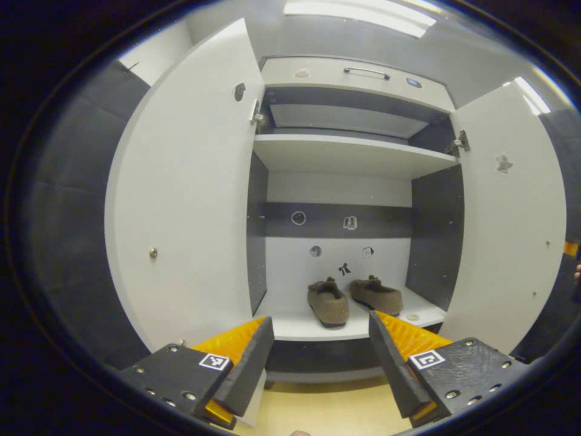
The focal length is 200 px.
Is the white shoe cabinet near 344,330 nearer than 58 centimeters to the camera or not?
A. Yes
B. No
A. Yes
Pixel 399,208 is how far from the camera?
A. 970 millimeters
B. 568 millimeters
B. 568 millimeters
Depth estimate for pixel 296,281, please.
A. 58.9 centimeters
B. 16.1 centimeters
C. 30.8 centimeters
A. 58.9 centimeters
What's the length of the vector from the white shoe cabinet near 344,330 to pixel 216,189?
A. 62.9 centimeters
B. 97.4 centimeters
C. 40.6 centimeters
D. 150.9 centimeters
C. 40.6 centimeters
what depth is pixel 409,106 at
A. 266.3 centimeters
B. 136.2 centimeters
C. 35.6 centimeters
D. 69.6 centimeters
C. 35.6 centimeters
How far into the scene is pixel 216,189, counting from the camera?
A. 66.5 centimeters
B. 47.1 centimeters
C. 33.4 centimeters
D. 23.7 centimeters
D. 23.7 centimeters
